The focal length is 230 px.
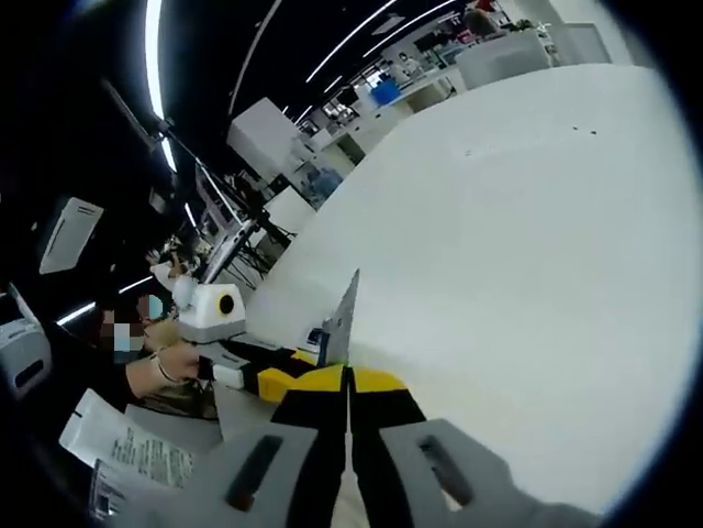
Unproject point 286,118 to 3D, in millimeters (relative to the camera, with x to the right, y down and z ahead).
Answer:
(-1253, -2869, 3814)

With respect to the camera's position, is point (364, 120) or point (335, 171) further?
point (335, 171)

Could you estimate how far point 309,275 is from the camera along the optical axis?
0.412 metres

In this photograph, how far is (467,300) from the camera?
0.553 feet

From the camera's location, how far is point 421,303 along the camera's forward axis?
0.666 ft

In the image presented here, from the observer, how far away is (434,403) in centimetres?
13.1

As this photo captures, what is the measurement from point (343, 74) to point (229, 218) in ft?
17.617

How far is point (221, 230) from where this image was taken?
140.2 cm

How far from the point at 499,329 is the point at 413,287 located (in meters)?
0.101

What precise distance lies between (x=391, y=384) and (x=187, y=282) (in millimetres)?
238

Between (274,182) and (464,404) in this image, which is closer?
(464,404)

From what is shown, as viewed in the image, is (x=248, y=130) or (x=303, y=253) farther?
(x=248, y=130)

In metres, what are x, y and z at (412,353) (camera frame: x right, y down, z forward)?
(0.051, 0.073, 0.172)

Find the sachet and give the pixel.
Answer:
(344, 314)

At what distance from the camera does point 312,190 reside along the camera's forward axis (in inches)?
143.42

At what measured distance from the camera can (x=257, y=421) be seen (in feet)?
0.743

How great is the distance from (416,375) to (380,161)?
59.2 cm

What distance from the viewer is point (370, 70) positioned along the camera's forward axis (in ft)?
12.534
